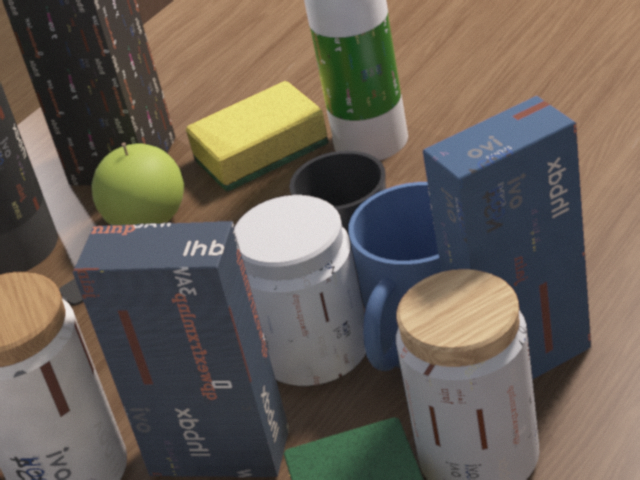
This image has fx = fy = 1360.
Question: What is the depth value of the jar at (468, 378)?
Answer: Roughly 72.3 cm from the viewpoint.

Question: What is the depth value of the box at (185, 347)?
Answer: Roughly 76.9 cm from the viewpoint.

Question: What is the depth value of the sponge at (257, 135)?
Answer: Roughly 106.7 cm from the viewpoint.

Question: What is the depth value of the point at (393, 229)?
Answer: Roughly 90.1 cm from the viewpoint.

